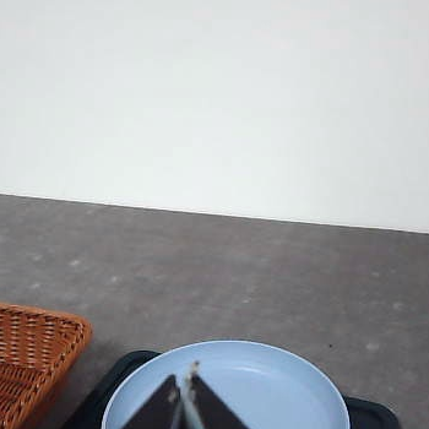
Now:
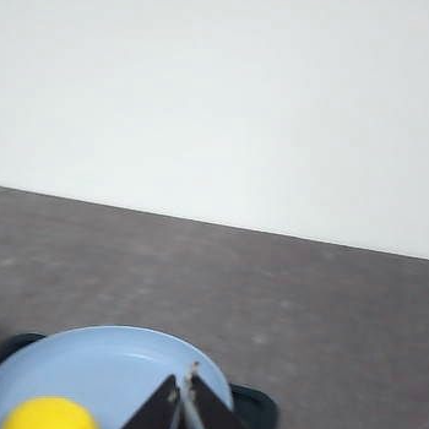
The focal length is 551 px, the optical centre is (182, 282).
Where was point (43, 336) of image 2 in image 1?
[156, 353]
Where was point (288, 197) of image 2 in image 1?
[391, 191]
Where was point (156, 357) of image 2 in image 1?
[263, 369]
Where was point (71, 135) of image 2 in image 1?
[164, 148]
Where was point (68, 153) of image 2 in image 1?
[161, 166]
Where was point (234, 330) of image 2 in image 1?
[344, 337]
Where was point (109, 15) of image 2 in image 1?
[194, 27]
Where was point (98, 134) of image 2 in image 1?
[190, 145]
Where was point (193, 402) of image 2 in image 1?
on the gripper
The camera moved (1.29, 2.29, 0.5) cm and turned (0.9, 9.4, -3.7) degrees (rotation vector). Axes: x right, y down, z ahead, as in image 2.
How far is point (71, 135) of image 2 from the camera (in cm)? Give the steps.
Same point in image 1: (164, 148)
Lens distortion: small
Corrected for the turn = (164, 148) rotated by (-0.9, -9.4, 3.7) degrees = (81, 151)
Disparity in y = 151 − 135 = 16 px
Pixels from centre = 151 − 282 = -131 px
Depth = (focal length × move down − pixels from centre × move ahead) ÷ disparity = (551 × 2.29 − (-131) × 0.5) ÷ 16 = (1261.79 − (-65.5)) ÷ 16 = 1327.29 ÷ 16 = 83.0 cm
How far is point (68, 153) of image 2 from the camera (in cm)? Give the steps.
Same point in image 1: (161, 166)
Lens distortion: small
Corrected for the turn = (161, 166) rotated by (-0.9, -9.4, 3.7) degrees = (77, 169)
Disparity in y = 169 − 153 = 16 px
Pixels from centre = 169 − 282 = -113 px
Depth = (focal length × move down − pixels from centre × move ahead) ÷ disparity = (551 × 2.29 − (-113) × 0.5) ÷ 16 = (1261.79 − (-56.5)) ÷ 16 = 1318.29 ÷ 16 = 82.4 cm
